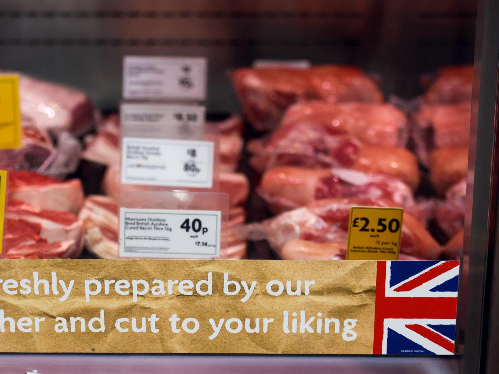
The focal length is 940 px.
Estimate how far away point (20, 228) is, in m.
1.075
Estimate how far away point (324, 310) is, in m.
0.835
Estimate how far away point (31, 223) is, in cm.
109.1
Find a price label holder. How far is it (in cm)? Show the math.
Position in the image: (173, 225)
Edge pixels: (120, 225), (226, 225)
Size in pixels = 226 - 120 = 106 px
Physical size ≈ 10.0 cm
Distance = focal length · physical size / size in pixels = 940 · 10.0 / 106 = 88.7 cm
